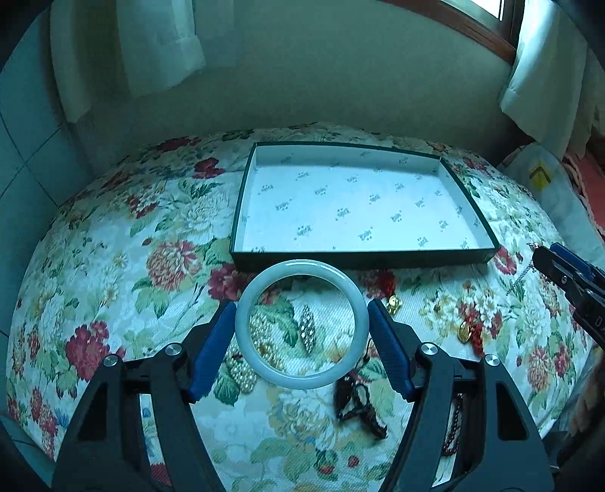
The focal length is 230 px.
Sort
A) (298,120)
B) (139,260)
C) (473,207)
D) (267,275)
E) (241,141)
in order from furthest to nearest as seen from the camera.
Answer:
(298,120), (241,141), (473,207), (139,260), (267,275)

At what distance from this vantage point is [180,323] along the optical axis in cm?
19.3

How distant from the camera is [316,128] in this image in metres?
0.449

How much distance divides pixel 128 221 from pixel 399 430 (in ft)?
1.341

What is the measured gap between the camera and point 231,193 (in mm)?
307

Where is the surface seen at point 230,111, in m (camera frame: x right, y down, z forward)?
(-0.166, -0.309, 0.462)

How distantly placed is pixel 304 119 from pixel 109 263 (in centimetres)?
50.6

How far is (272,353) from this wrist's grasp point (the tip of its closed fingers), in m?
0.077

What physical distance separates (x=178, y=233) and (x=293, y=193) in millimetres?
159

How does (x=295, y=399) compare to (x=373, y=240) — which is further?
(x=373, y=240)

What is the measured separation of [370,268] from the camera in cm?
23.6

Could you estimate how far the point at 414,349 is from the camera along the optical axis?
73 mm

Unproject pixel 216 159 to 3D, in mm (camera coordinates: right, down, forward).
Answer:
(-159, -157, 393)

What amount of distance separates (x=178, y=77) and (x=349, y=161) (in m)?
0.314

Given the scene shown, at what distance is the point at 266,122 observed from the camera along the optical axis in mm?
502

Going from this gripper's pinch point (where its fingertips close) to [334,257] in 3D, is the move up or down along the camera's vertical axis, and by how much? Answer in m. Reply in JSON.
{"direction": "up", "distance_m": 0.023}

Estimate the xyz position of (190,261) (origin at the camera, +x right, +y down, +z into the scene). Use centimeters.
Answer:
(-12.2, 1.8, 23.6)

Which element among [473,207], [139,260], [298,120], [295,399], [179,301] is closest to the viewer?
[295,399]

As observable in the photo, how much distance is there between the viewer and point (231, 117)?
47.4 cm

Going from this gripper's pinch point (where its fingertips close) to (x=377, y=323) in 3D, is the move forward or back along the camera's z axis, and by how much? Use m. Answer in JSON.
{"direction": "back", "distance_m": 0.031}

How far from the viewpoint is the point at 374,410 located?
147mm

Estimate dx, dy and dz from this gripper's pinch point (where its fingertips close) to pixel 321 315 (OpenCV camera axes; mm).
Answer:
(18, 30, 76)

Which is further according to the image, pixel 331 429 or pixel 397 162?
pixel 397 162

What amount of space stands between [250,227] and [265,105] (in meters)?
0.366

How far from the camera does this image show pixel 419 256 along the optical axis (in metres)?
0.219

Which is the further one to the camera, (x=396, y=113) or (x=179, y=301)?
(x=396, y=113)

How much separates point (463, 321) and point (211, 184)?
375 mm
